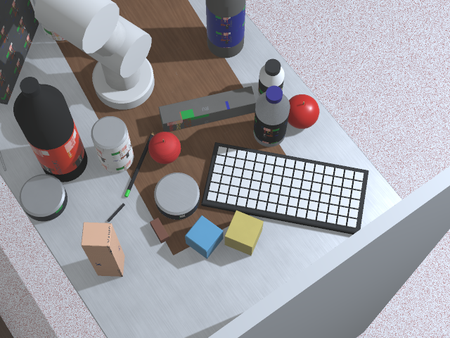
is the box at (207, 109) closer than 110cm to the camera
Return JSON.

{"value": false}

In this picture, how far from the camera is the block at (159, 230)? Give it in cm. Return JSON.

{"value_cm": 150}

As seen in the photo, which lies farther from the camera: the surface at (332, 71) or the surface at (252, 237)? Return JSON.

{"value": "surface at (332, 71)"}

